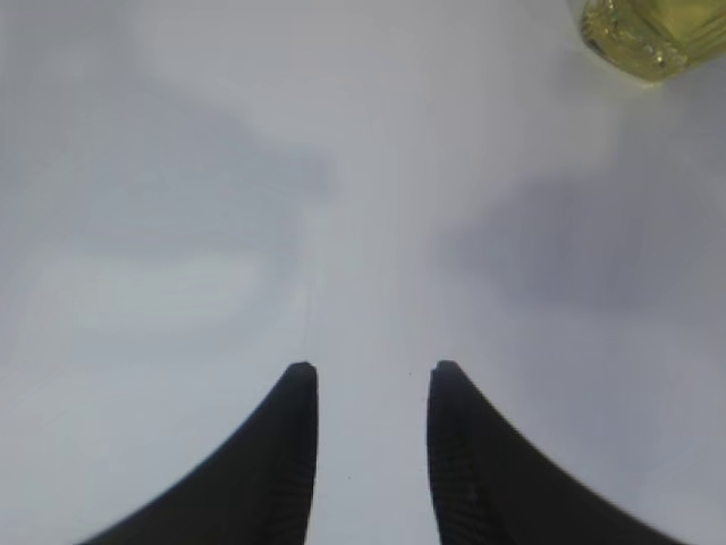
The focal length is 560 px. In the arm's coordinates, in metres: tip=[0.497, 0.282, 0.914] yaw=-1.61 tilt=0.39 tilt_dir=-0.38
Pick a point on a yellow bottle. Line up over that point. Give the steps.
Yellow bottle: pixel (651, 39)
Going straight down, the gripper lands at: (326, 318)
Error right in the image ≈ 0.154 m
Error up in the image ≈ 0.136 m
Image right, in the arm's axes = (cos(yaw), sin(yaw)) = (cos(-1.61), sin(-1.61)) = (-0.039, -0.999)
Image up, in the arm's axes = (-sin(yaw), cos(yaw)) = (0.999, -0.039)
Move = error right * image right + error up * image up = 0.154 * (-0.039, -0.999) + 0.136 * (0.999, -0.039) = (0.130, -0.159) m
New position = tip + move = (0.497, 0.282) + (0.130, -0.159) = (0.627, 0.123) m
Length of the move = sqrt(0.130^2 + (-0.159)^2) = 0.205 m
Lined up already (within 0.02 m)? 0.205 >= 0.02, so no
